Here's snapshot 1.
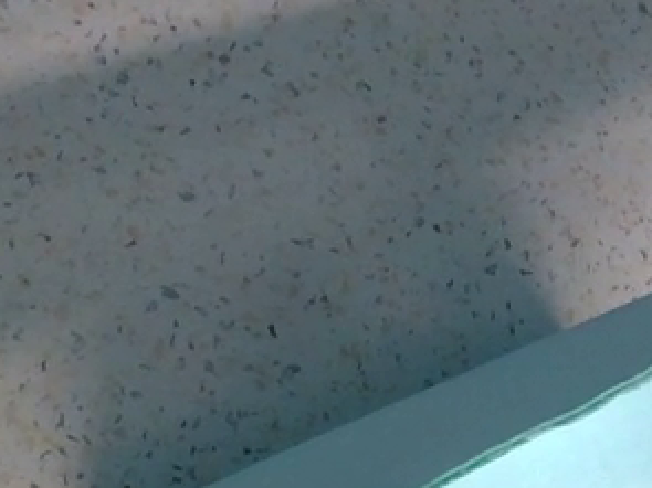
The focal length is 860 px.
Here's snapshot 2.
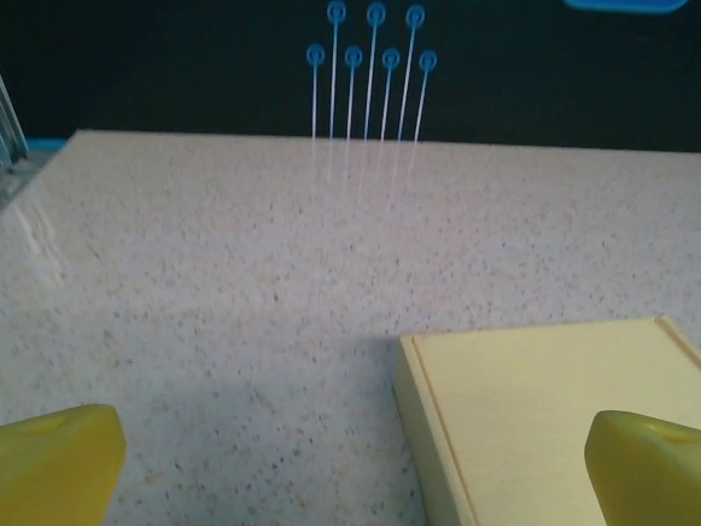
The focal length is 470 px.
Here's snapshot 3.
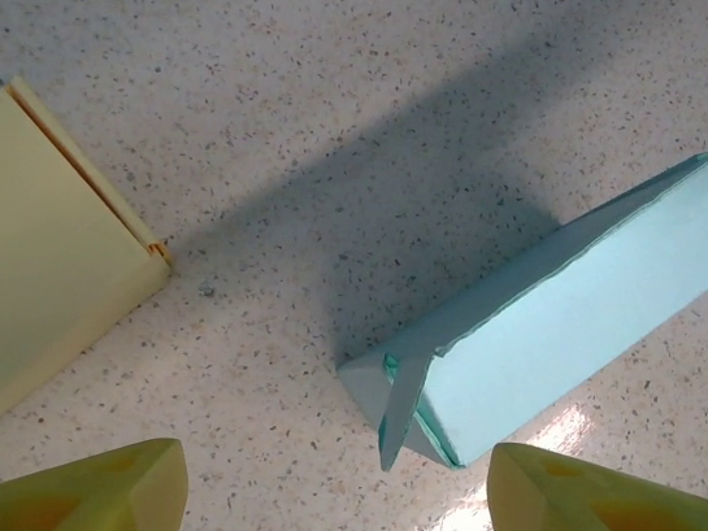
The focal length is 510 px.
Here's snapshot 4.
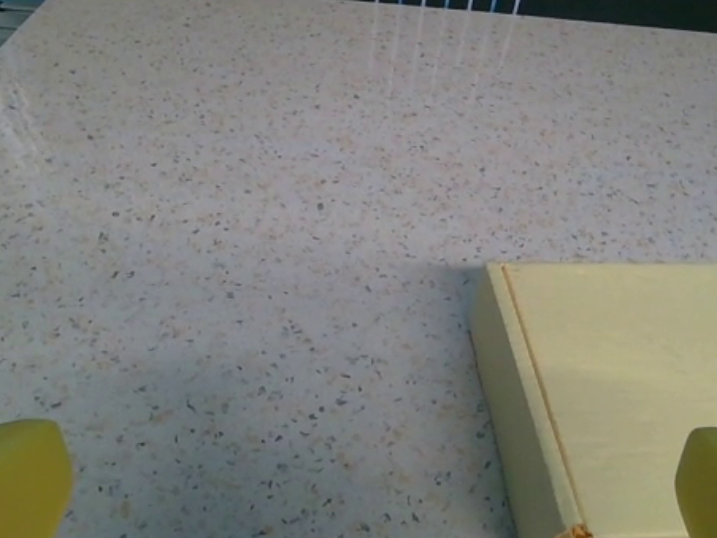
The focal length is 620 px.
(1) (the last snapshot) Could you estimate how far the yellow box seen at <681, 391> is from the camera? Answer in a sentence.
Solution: It's about 0.200 metres away.
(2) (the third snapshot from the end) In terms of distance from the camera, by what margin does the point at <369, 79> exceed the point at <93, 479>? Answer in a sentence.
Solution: The point at <369, 79> is 0.382 metres farther back.
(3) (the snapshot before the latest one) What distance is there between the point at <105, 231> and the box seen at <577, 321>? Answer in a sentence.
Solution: My estimate is 0.187 metres.
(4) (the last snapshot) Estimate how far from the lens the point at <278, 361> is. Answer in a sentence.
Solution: It's 0.249 metres away.
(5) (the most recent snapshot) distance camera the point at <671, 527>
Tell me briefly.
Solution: Roughly 0.172 metres from the viewpoint.
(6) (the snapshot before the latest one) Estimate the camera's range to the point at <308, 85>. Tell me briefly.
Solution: 0.286 metres.
